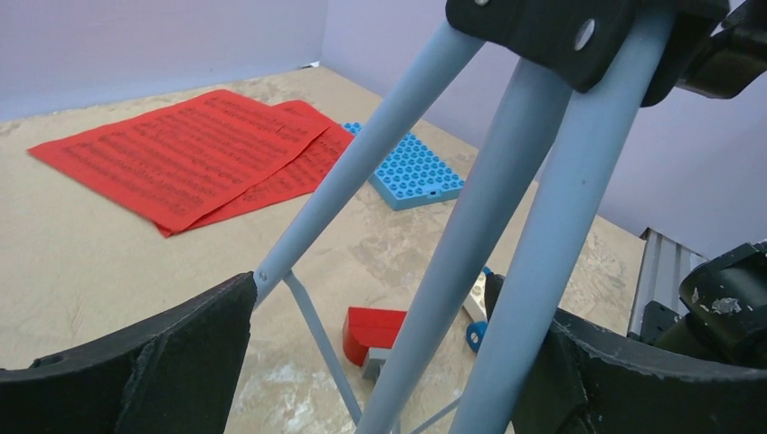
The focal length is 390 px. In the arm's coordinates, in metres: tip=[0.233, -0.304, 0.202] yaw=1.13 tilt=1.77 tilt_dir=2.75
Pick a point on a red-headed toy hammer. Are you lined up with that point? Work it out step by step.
Red-headed toy hammer: pixel (375, 330)
Spot straight below the gripper: below the image
Gap right in the image ≈ 0.034 m
Gap up in the image ≈ 0.100 m
Image right, in the arm's axes = (cos(yaw), sin(yaw)) = (cos(1.13), sin(1.13)) = (0.427, 0.904)
Image up, in the arm's axes = (-sin(yaw), cos(yaw)) = (-0.904, 0.427)
Move = gap right · image right + gap up · image up = 0.034 · (0.427, 0.904) + 0.100 · (-0.904, 0.427) = (-0.076, 0.073) m
New position = tip + move = (0.233, -0.304) + (-0.076, 0.073) = (0.157, -0.231) m
Distance to move = √((-0.076)² + 0.073²) = 0.105 m
Lined up (within 0.02 m)? 0.105 ≥ 0.02, so no
